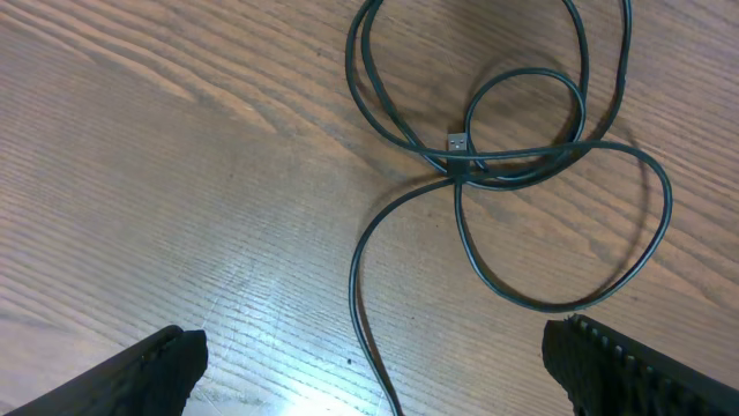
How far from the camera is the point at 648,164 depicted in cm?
27.3

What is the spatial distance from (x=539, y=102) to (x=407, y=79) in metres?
0.098

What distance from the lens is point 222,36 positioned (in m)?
0.262

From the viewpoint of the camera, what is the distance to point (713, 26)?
274 mm

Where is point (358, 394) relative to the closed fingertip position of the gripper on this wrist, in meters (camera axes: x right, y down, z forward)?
(-0.010, 0.100, 0.173)

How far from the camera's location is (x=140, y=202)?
0.262m

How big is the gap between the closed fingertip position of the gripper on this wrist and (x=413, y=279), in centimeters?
17.7

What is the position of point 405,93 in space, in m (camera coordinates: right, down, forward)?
(0.023, -0.082, 0.267)

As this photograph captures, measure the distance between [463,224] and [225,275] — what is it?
0.566 feet

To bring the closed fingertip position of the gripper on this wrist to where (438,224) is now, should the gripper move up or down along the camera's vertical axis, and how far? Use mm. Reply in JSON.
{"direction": "up", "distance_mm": 22}

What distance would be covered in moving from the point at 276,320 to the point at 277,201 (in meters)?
0.084

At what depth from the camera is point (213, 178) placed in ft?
0.864

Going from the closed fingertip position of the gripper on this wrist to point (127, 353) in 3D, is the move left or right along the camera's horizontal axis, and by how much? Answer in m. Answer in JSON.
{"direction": "left", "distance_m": 0.047}

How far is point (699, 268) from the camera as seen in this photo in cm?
27.5

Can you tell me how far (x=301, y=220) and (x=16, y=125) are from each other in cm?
20.9

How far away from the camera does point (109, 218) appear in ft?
0.857

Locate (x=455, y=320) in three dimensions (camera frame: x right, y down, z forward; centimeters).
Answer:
(5.9, 8.1, 27.0)

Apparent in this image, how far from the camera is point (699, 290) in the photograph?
275mm

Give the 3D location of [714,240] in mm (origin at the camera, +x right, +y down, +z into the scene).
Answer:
(253, 24, 275)

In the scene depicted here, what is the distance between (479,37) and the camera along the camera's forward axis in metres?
0.268

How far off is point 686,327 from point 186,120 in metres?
0.394

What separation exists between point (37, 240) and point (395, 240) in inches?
9.89
